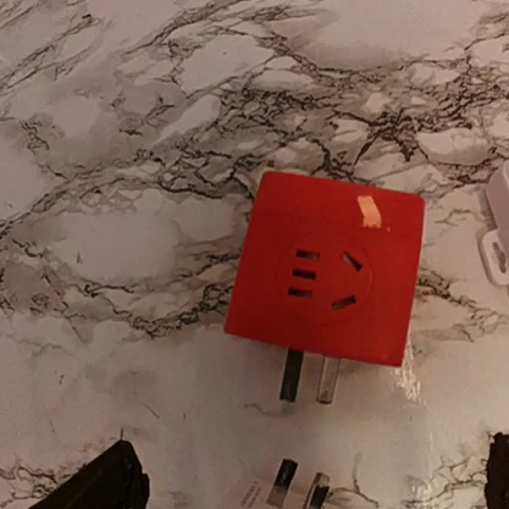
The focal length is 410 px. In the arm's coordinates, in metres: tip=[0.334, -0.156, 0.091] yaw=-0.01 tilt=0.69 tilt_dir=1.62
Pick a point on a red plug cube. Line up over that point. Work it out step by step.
Red plug cube: at (325, 282)
Where the gripper would land: (325, 419)
Error right in the picture ≈ 0.002 m
Error up in the picture ≈ 0.052 m
Picture right, in the arm's axes = (cos(yaw), sin(yaw)) = (cos(-0.01), sin(-0.01)) = (1.000, -0.010)
Picture up, in the arm's axes = (-sin(yaw), cos(yaw)) = (0.010, 1.000)
Move = error right × picture right + error up × picture up = 0.002 × (1.000, -0.010) + 0.052 × (0.010, 1.000) = (0.003, 0.052) m
New position = tip + move = (0.334, -0.156) + (0.003, 0.052) = (0.337, -0.104) m
Length of the move = √(0.003² + 0.052²) = 0.052 m
Lined up before moving (within 0.02 m)? 0.052 ≥ 0.02, so no
